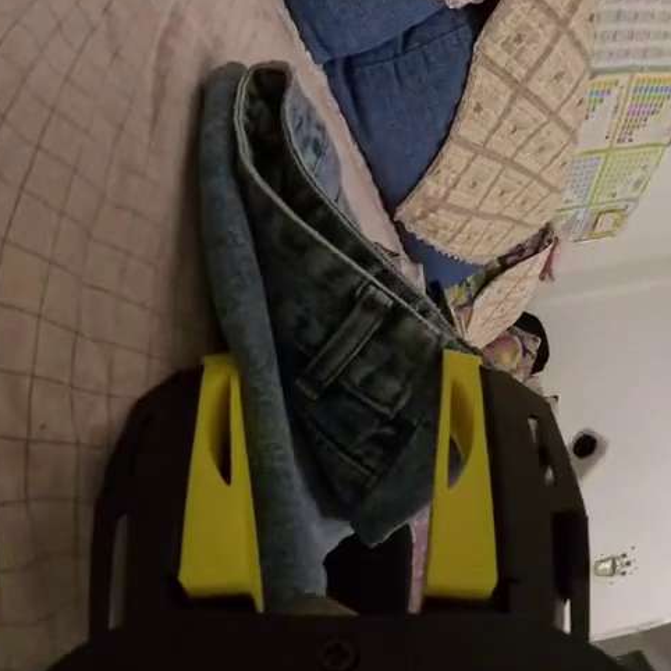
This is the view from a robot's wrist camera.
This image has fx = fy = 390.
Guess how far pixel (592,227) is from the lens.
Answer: 8.1 ft.
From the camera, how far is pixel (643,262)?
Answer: 9.7 ft.
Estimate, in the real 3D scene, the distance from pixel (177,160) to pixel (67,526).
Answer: 0.7 ft.
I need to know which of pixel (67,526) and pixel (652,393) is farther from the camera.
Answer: Pixel (652,393).
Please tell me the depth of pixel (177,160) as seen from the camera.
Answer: 0.8 ft.
